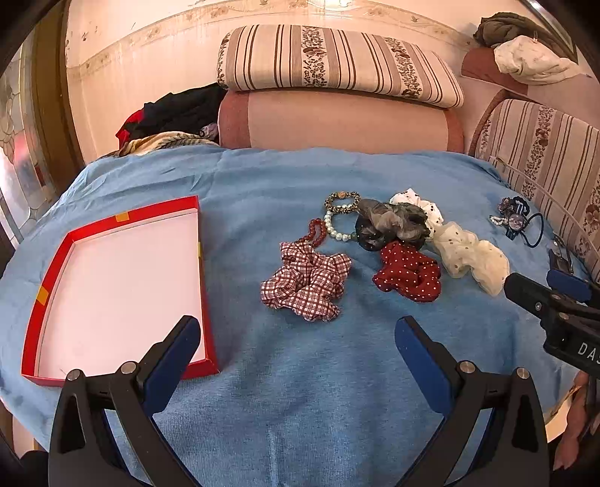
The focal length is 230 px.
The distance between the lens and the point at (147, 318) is 19 cm.
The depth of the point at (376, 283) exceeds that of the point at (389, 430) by 8 cm.
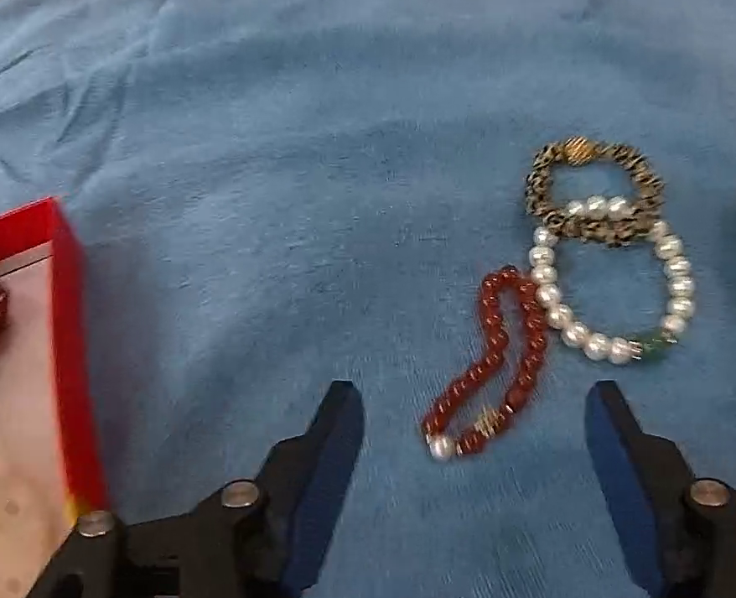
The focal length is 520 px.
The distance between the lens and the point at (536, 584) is 13 cm.
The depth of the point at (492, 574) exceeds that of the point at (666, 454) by 5 cm.
